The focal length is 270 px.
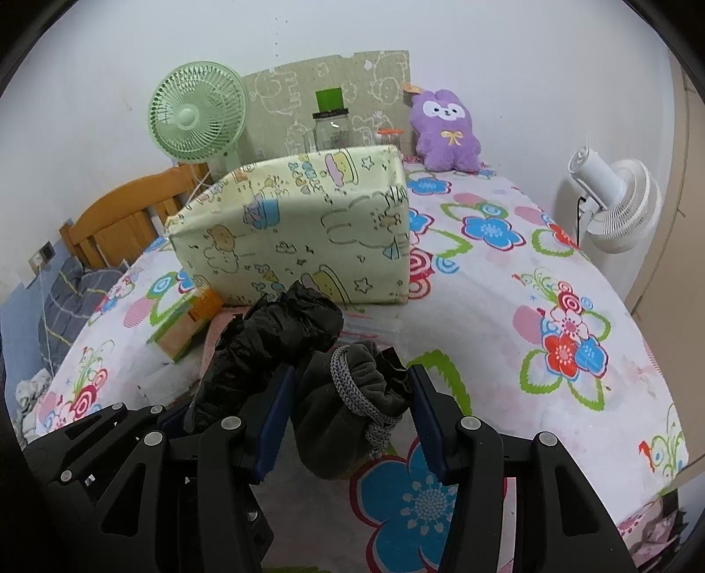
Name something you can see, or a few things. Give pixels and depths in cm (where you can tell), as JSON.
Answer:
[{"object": "white fan", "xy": [617, 207]}, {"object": "fabric storage box", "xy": [291, 229], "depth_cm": 17.7}, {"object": "grey drawstring pouch", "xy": [353, 410], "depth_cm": 9.4}, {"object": "bedsheet", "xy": [507, 335], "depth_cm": 17.8}]

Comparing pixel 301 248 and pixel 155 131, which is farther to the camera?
pixel 155 131

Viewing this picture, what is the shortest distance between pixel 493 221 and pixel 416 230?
11.0 centimetres

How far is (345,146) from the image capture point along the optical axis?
0.466 meters

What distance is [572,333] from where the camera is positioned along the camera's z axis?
166 mm

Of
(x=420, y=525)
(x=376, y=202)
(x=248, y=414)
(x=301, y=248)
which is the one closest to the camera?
(x=248, y=414)

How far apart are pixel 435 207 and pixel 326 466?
1.124ft

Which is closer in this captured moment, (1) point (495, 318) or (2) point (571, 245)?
(1) point (495, 318)

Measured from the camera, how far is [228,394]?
109 millimetres

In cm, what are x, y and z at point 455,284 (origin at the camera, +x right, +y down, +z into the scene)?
(9.3, -1.6, 22.7)

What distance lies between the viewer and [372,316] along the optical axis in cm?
21.3

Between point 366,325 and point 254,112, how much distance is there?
0.632 meters

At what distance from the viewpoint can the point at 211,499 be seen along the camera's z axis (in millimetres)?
44

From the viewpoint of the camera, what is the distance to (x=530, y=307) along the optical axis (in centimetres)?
19.4

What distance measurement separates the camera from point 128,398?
174 mm

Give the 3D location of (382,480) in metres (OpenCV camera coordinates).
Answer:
(0.017, 0.096, 0.123)

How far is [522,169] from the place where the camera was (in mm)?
563

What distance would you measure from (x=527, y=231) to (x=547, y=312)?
14.7cm
